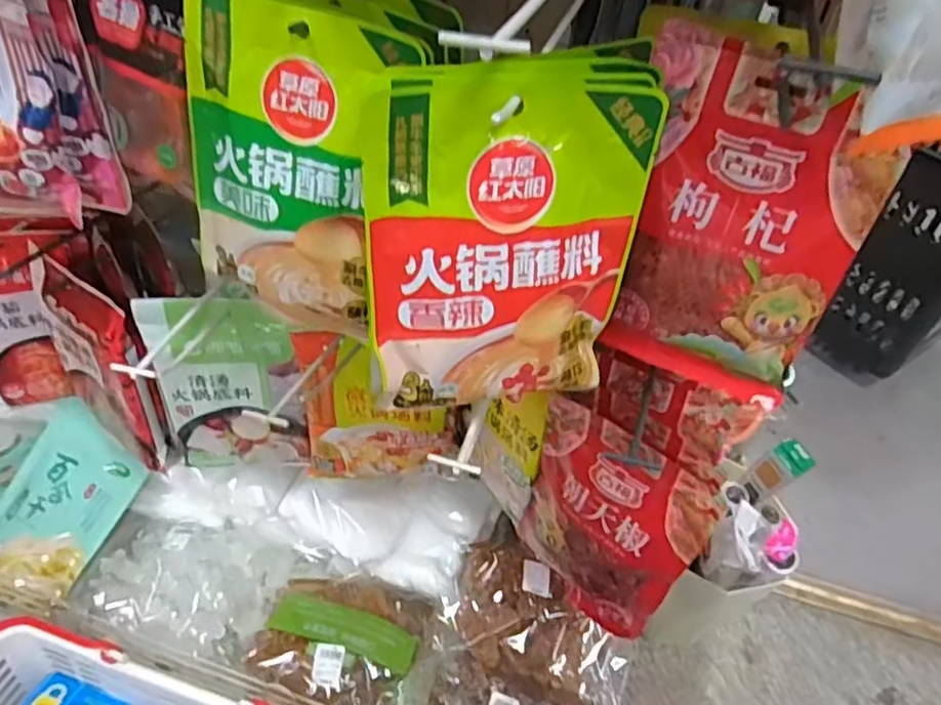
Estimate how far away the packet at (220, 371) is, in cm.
67.8
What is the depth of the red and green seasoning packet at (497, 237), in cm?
40.0
